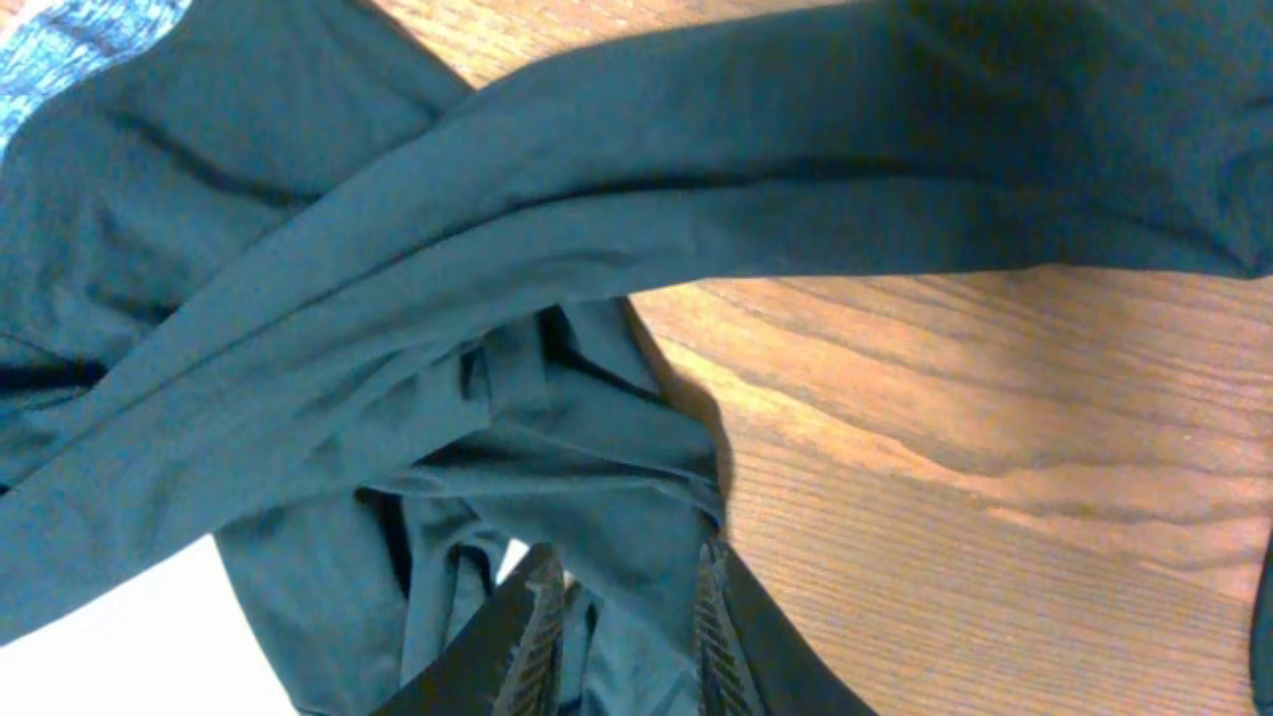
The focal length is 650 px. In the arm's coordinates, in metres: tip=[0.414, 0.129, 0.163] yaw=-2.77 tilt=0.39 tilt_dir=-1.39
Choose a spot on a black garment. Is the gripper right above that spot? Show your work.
Black garment: at (325, 239)
Where the gripper would land: (600, 422)
Offset right in the picture ≈ -0.108 m
Offset up in the picture ≈ 0.072 m
Picture right, in the arm's axes = (cos(yaw), sin(yaw)) = (cos(-2.77), sin(-2.77)) = (-0.932, -0.363)
Picture up, in the arm's axes = (-sin(yaw), cos(yaw)) = (0.363, -0.932)
Move = offset right * picture right + offset up * picture up = -0.108 * (-0.932, -0.363) + 0.072 * (0.363, -0.932) = (0.127, -0.028) m
Goal = tip + move = (0.414, 0.129) + (0.127, -0.028) = (0.541, 0.101) m
Length of the move = sqrt(0.127^2 + (-0.028)^2) = 0.130 m
Lined up (within 0.02 m)? 0.130 >= 0.02, so no
